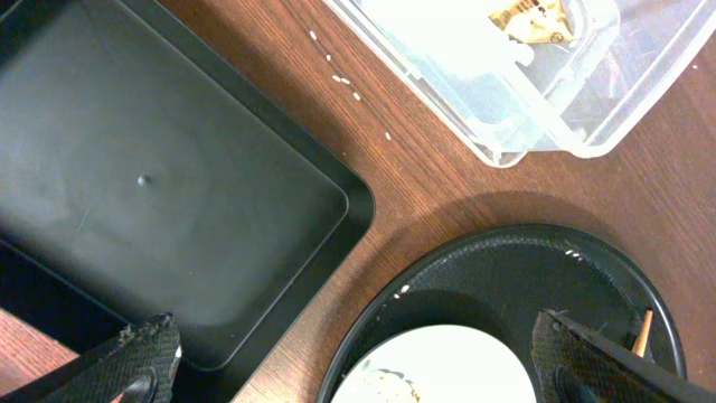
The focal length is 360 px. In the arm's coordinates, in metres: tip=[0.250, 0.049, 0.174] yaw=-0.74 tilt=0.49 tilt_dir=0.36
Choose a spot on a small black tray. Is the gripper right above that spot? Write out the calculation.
Small black tray: at (185, 211)
Spot straight below the gripper: (300, 242)
Gap right in the image: about -0.080 m
Gap up in the image: about 0.023 m
Image right, in the arm's axes = (cos(yaw), sin(yaw)) = (cos(-0.74), sin(-0.74)) = (0.738, -0.674)
Image up, in the arm's axes = (-sin(yaw), cos(yaw)) = (0.674, 0.738)
Move = gap right * image right + gap up * image up = -0.080 * (0.738, -0.674) + 0.023 * (0.674, 0.738) = (-0.044, 0.071) m
New position = tip + move = (0.250, 0.049) + (-0.044, 0.071) = (0.206, 0.120) m
Distance to move = sqrt((-0.044)^2 + 0.071^2) = 0.084 m
Lined up (within 0.02 m)? 0.084 >= 0.02, so no
